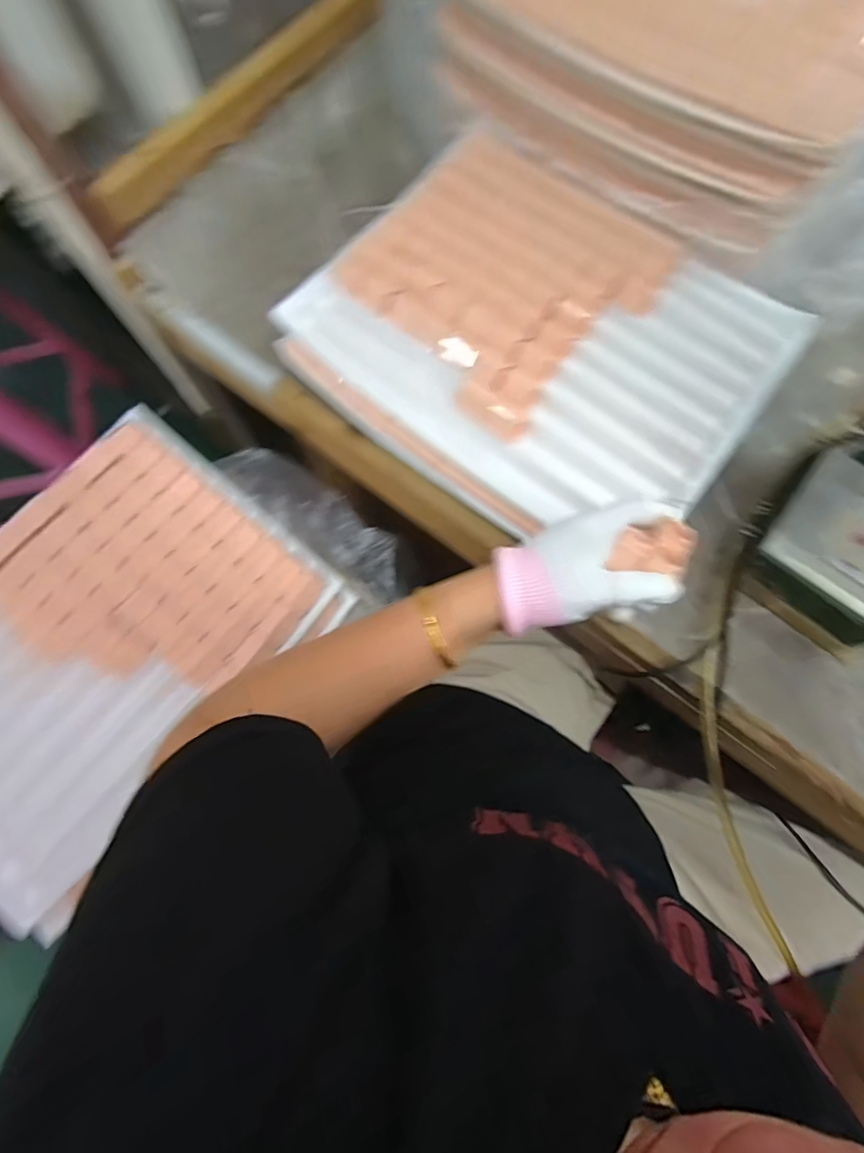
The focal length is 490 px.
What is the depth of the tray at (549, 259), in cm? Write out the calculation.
Edge pixels: (365, 230), (720, 471)
Actual size ≈ 39.5 cm
Apparent size = √((720 − 365)² + (471 − 230)²) = 429 px
Depth = focal length × actual size ÷ apparent size = 490 × 39.5 ÷ 429 = 45.1 cm
